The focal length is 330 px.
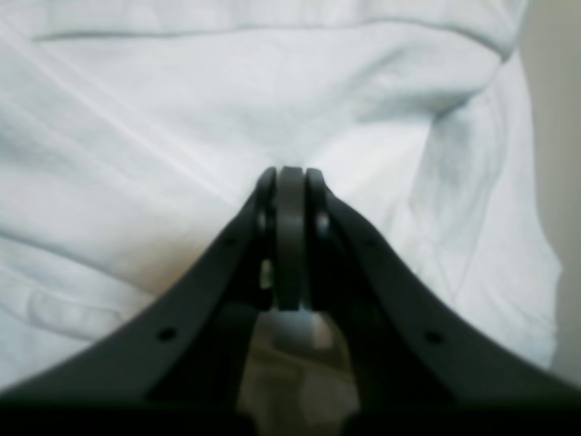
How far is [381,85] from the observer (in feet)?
0.442

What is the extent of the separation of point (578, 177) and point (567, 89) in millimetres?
43

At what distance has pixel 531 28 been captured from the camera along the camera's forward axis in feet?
0.514

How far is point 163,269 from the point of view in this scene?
0.128 meters

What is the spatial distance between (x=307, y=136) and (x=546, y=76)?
0.126m

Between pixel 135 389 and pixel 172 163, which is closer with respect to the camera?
pixel 135 389

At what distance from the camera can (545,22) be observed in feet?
0.516

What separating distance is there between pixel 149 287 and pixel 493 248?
141 millimetres

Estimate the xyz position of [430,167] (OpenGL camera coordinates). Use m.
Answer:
(0.058, 0.021, -0.136)

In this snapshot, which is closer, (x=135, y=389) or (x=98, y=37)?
(x=135, y=389)

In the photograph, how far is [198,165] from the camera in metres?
0.132

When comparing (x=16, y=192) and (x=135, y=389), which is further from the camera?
(x=16, y=192)

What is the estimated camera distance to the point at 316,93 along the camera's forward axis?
5.21 inches

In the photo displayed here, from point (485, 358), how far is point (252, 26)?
0.457 feet

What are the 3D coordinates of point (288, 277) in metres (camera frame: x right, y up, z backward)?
(0.000, -0.017, -0.094)

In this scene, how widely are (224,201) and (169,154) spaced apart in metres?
0.028

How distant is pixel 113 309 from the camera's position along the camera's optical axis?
127 mm

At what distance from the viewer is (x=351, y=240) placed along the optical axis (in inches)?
3.30

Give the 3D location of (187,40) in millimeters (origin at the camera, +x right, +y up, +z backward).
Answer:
(-41, 72, -135)

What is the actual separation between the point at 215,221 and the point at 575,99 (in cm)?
18.2

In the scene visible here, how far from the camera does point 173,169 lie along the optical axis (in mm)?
131
